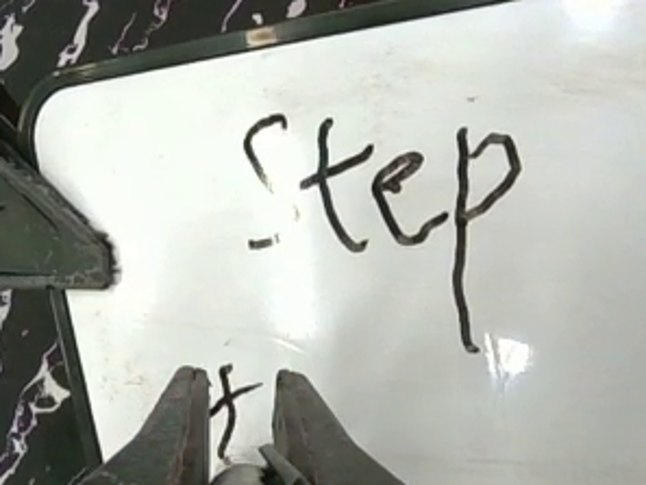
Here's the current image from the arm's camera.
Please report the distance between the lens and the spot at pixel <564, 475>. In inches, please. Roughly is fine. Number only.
8
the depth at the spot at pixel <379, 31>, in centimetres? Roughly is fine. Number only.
20
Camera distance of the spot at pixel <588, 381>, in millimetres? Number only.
193
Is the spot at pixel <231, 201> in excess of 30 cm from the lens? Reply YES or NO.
NO
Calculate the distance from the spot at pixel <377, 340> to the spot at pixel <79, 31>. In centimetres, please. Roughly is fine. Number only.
32
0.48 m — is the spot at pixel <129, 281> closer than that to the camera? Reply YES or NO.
YES
